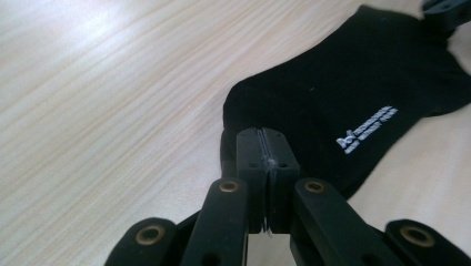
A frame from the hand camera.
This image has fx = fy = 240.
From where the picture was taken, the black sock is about 15.7 cm away.
